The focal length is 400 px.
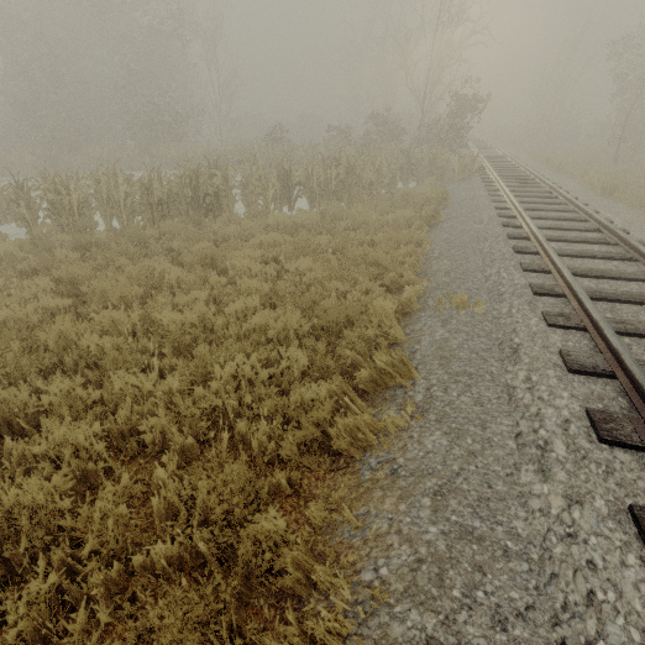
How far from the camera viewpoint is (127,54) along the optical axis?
2955 cm

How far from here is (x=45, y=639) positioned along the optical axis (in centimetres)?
245

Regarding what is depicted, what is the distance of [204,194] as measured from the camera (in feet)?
39.2

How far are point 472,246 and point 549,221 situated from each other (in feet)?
9.09

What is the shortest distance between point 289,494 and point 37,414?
3.06 m

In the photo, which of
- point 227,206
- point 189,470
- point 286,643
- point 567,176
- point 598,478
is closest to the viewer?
point 286,643

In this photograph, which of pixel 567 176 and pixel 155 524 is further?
pixel 567 176

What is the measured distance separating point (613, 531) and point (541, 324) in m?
2.99

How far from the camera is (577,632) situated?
2203mm

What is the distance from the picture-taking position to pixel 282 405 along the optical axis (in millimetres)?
4176

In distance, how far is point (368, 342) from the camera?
5.58 m

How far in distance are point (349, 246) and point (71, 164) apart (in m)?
26.9

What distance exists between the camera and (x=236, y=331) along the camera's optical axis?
18.4 ft

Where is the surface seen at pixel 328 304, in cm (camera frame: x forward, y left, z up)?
(645, -8, 29)

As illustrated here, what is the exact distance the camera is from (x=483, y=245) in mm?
8611

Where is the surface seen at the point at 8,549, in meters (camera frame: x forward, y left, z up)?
(2.70, 2.24, -1.61)

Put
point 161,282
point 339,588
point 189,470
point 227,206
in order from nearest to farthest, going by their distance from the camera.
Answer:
point 339,588, point 189,470, point 161,282, point 227,206

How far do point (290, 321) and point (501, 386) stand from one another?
2.68 meters

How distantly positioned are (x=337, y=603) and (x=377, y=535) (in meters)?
0.53

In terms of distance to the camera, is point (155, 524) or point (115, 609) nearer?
point (115, 609)

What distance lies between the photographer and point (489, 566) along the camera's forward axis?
256 centimetres

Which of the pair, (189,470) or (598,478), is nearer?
(598,478)
